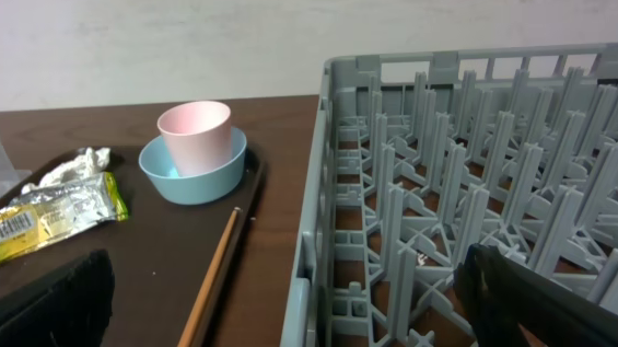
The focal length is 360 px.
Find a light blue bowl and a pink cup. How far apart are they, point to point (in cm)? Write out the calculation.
Light blue bowl: at (191, 189), depth ~ 36.0 cm
Pink cup: at (211, 145), depth ~ 35.3 cm
Difference across the image ~ 5.0 cm
Depth difference = 36.0 - 35.3 = 0.7 cm
Straight-line distance = sqrt(difference across the image**2 + depth difference**2) = sqrt(5.0**2 + 0.7**2) = 5.0 cm
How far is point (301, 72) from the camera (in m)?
0.596
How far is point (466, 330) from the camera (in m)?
0.227
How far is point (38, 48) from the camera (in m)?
0.620
